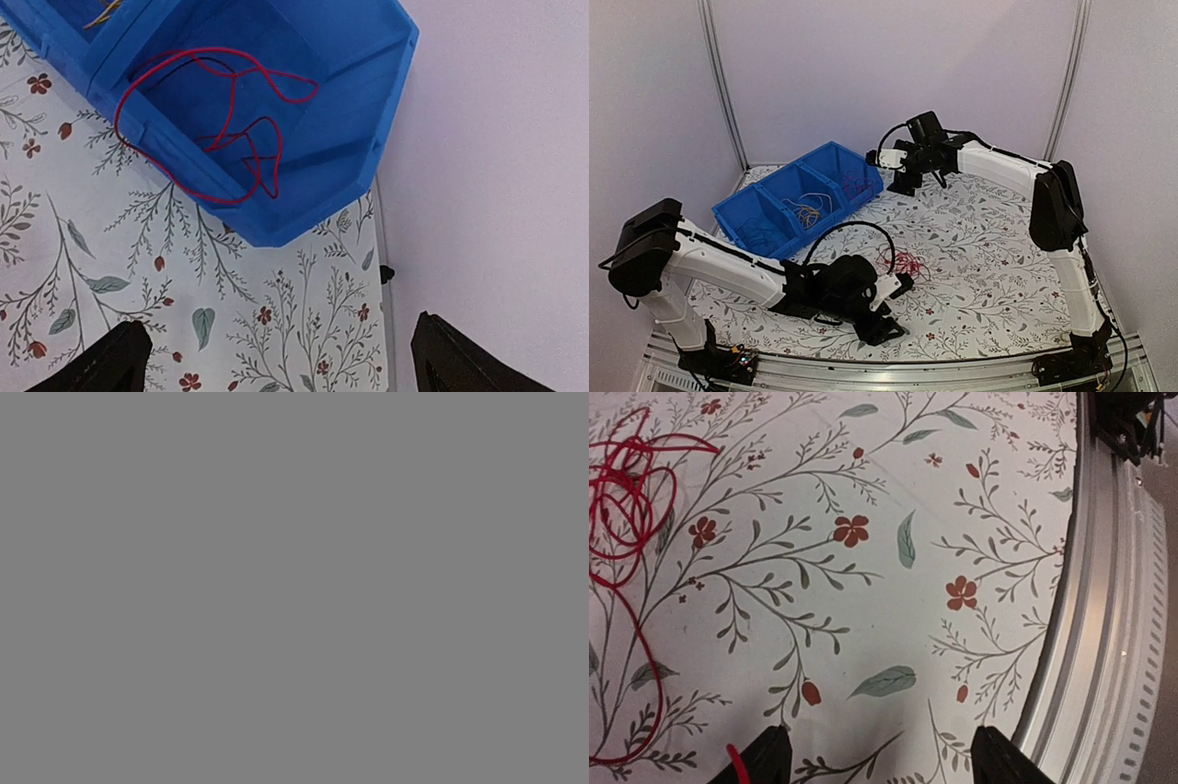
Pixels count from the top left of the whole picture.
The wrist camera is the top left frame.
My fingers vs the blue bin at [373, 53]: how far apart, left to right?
Right by 94mm.
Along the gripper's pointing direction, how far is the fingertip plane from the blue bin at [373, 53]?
~255mm.
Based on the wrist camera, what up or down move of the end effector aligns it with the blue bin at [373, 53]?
Up by 60mm.
